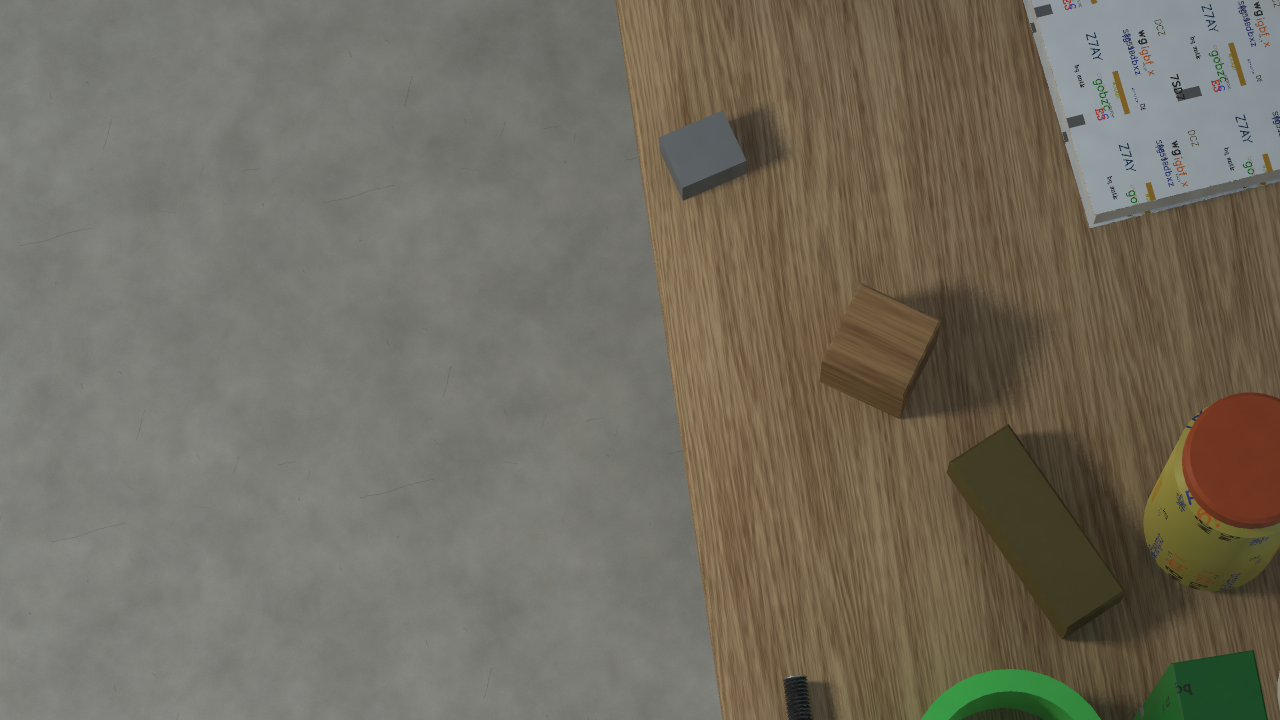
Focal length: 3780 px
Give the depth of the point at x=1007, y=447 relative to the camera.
The distance between the lens and the point at x=1007, y=447 is 5.9 ft.
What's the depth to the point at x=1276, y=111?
The scene depth at the point at x=1276, y=111 is 6.1 ft.
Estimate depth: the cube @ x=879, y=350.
The distance from the camera to the cube @ x=879, y=350 is 5.9 ft.
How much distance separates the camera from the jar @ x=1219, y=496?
The jar @ x=1219, y=496 is at a depth of 5.5 ft.
